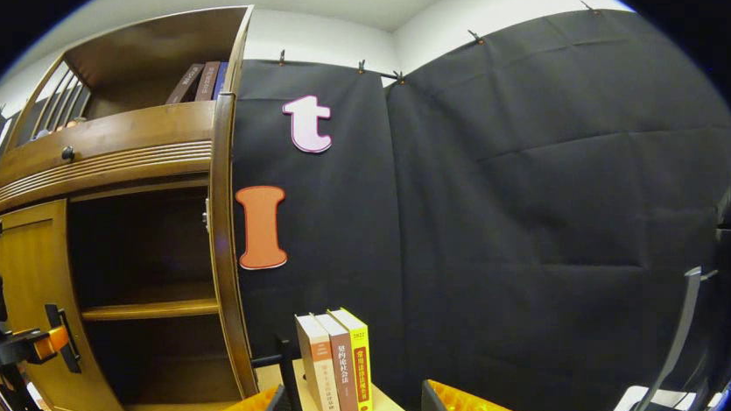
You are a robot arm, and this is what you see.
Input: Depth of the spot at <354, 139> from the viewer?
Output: approx. 121.5 cm
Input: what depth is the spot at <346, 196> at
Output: approx. 112.8 cm
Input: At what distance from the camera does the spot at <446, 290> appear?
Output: approx. 95.7 cm
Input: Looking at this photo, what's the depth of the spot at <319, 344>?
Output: approx. 47.7 cm
